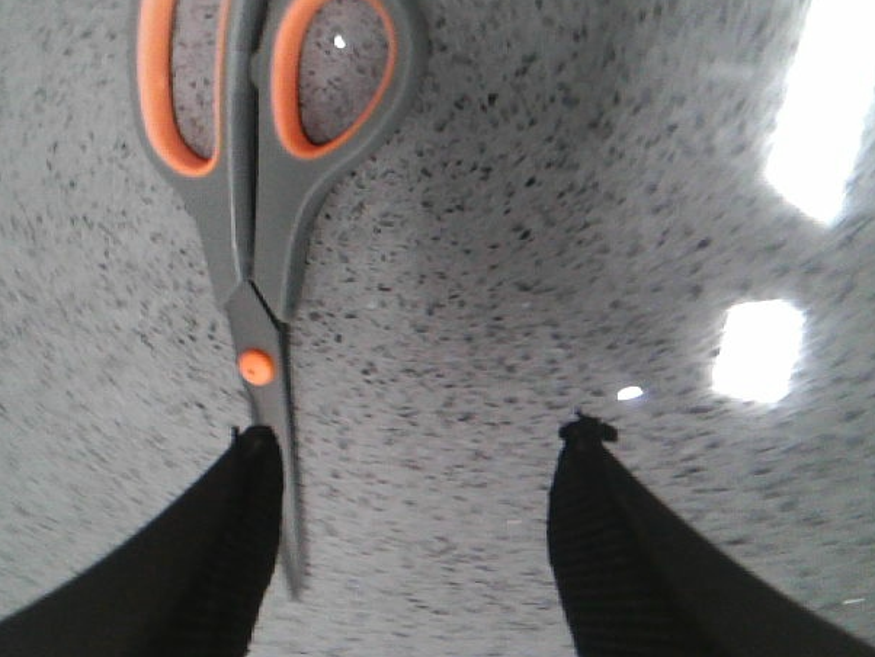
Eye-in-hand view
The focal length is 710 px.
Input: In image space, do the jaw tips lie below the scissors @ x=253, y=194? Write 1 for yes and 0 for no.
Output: 1
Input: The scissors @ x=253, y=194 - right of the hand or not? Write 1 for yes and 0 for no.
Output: 0
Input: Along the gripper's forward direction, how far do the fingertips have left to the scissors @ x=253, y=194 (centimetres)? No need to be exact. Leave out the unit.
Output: 9
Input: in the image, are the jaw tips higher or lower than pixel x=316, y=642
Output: higher
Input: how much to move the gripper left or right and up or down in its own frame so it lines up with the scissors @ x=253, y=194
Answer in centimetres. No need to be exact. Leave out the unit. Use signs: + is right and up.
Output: (-4, 3)
